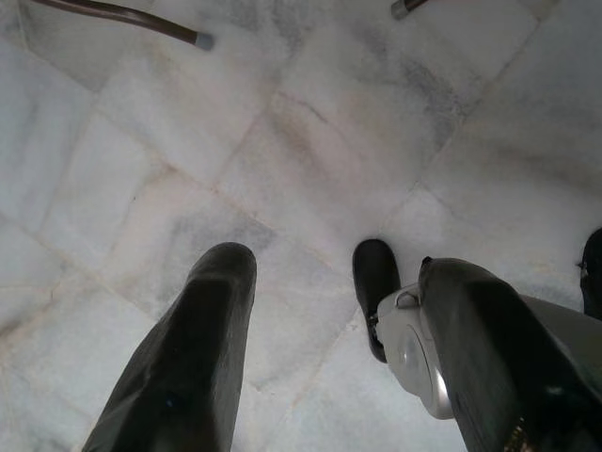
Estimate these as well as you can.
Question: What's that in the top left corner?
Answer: a brown tube with a grey tip

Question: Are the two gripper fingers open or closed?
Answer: open

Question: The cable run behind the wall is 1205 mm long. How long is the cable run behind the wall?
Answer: The cable run behind the wall is 1205 mm long.

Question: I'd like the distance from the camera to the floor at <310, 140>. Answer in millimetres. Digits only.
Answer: 645

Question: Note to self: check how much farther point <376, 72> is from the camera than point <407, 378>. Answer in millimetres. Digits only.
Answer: 317

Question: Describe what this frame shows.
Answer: A downward view of a pale, marble-look tiled floor with two dark gripper fingers at the bottom, a silver-grey object with black shoe-like parts at lower right, and brown tubes with grey tips at the top.

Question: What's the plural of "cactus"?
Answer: cacti or cactuses

